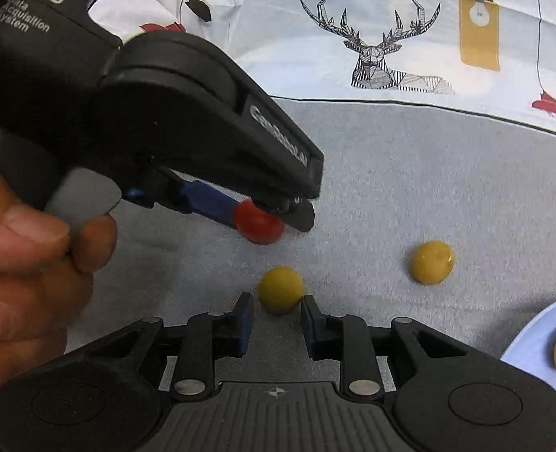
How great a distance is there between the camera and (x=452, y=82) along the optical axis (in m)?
0.28

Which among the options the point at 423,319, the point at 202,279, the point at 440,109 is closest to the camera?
the point at 423,319

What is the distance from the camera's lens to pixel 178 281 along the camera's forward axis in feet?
0.65

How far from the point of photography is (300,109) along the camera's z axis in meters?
0.29

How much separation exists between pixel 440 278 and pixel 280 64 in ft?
1.10

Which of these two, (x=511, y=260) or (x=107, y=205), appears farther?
(x=511, y=260)

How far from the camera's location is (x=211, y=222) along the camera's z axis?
0.22m

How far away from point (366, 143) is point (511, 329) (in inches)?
7.48

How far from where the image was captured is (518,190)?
0.19 meters

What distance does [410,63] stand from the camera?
12.52 inches

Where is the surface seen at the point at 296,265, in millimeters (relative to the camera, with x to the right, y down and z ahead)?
(12, 26, 192)

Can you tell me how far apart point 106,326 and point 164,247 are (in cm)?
7.7

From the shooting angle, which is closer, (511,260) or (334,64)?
(511,260)

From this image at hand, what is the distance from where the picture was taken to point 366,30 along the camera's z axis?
340mm

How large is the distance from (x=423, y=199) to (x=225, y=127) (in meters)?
0.18

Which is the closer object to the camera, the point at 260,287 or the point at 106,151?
the point at 106,151

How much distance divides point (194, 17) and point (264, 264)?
0.39m

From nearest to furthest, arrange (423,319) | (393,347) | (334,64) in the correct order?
(393,347) < (423,319) < (334,64)

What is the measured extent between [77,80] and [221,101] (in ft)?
0.13

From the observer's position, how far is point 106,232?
9.5 centimetres

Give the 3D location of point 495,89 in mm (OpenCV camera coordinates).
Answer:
(271, -172, 266)

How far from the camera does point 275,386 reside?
58 millimetres

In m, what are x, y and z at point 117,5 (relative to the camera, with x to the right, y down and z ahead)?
(-0.204, -0.284, 0.259)
